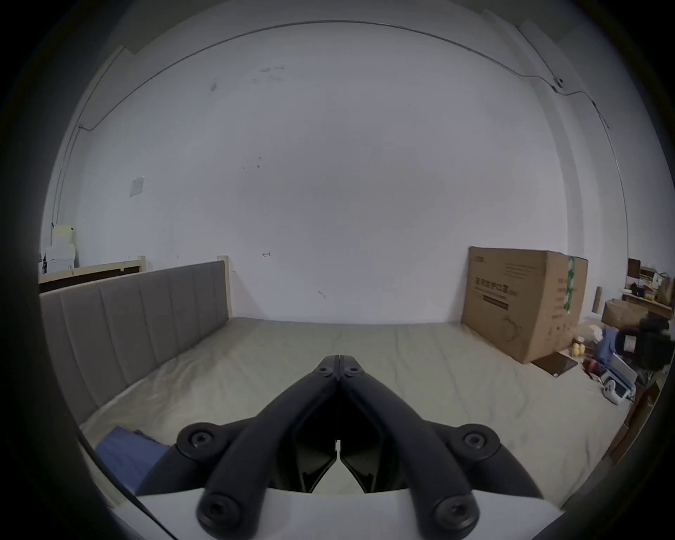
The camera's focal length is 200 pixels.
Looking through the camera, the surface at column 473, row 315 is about 103 cm away.
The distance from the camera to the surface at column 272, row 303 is 115 cm.
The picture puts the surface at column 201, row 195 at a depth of 108 cm.
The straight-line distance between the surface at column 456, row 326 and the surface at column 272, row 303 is 114 cm.
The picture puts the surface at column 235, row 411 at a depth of 41 cm.
